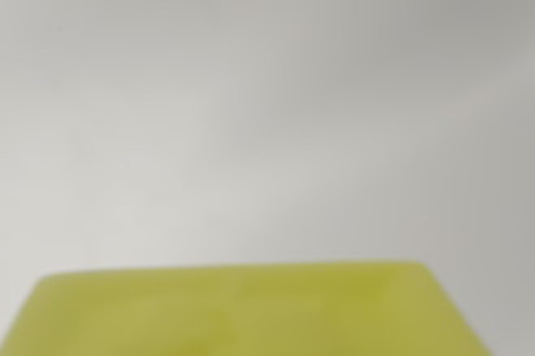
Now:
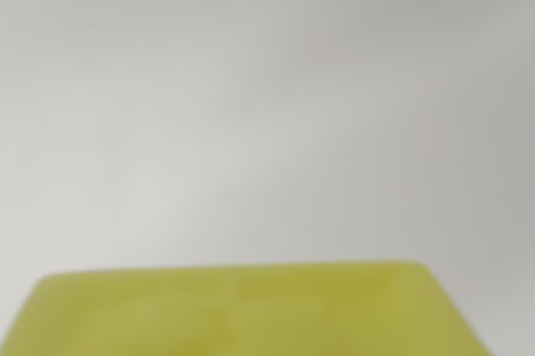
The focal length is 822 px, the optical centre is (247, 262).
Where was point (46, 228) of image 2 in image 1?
[10, 266]
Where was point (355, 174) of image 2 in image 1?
[371, 204]
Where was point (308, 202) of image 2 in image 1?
[316, 236]
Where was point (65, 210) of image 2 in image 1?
[32, 246]
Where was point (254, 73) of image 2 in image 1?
[253, 87]
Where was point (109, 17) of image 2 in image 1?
[81, 20]
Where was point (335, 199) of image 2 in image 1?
[348, 232]
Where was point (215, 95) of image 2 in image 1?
[207, 111]
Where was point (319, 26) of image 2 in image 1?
[330, 31]
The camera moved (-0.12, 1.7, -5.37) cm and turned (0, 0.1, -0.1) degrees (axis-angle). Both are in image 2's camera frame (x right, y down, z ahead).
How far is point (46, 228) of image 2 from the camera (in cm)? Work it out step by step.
Same point in image 1: (10, 266)
Lens distortion: small
Without the rotation = (10, 266) rotated by (0, -0.1, 0.1) degrees = (8, 266)
Shift in x = 8 - 46 = -38 px
Pixels from centre = 8 - 247 = -239 px
Depth = (focal length * move right - pixels from centre * move ahead) / shift = (822 * (-0.12) - (-239) * (-5.37)) / (-38) = (-98.64 - 1283.43) / (-38) = -1382.07 / (-38) = 36.4 cm
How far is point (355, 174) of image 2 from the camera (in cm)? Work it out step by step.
Same point in image 1: (371, 204)
Lens distortion: small
Without the rotation = (371, 204) rotated by (0, -0.1, 0.1) degrees = (370, 204)
Shift in y = 204 - 174 = 30 px
Pixels from centre = 204 - 262 = -58 px
Depth = (focal length * move down - pixels from centre * move ahead) / shift = (822 * 1.7 - (-58) * (-5.37)) / 30 = (1397.4 - 311.46) / 30 = 1085.94 / 30 = 36.2 cm
